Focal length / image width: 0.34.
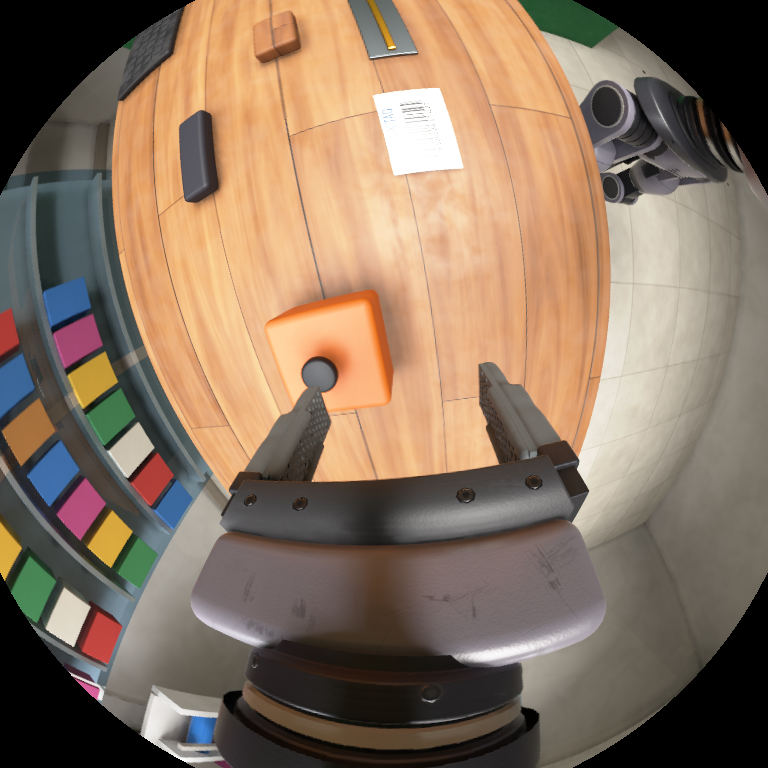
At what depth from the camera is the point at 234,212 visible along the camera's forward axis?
0.274 m

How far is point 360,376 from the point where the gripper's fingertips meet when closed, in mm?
139

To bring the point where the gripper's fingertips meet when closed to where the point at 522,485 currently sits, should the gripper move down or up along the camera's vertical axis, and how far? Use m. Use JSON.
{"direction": "down", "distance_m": 0.018}

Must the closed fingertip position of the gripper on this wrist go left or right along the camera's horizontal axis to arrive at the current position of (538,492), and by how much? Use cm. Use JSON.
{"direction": "right", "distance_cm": 2.7}

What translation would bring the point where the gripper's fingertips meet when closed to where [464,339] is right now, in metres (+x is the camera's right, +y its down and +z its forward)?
(0.104, -0.070, 0.195)

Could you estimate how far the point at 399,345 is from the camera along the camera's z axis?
36.1 cm

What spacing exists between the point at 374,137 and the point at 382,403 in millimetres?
348

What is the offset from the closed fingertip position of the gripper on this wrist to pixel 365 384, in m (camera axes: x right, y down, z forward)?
(-0.031, -0.006, 0.138)

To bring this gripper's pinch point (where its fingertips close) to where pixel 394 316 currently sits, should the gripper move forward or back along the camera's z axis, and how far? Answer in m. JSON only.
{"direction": "forward", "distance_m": 0.188}

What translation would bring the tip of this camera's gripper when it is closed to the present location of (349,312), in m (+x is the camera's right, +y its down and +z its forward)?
(-0.045, -0.079, 0.100)

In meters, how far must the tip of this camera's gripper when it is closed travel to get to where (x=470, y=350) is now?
0.239

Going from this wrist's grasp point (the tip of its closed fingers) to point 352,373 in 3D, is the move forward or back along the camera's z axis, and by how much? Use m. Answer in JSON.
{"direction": "forward", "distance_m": 0.133}

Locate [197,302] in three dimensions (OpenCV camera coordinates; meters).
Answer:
(-0.317, -0.139, 0.343)

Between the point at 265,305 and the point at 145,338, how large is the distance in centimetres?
34.1

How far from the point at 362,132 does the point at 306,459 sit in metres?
0.376

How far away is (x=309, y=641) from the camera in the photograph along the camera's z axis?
0.094 ft

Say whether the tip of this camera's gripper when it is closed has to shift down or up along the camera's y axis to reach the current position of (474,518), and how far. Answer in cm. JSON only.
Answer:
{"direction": "down", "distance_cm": 2.3}

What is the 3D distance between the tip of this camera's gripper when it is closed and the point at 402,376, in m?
0.232

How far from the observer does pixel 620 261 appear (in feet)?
2.829

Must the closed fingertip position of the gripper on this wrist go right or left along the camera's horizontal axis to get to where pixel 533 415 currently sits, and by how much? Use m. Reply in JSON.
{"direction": "right", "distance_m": 0.049}
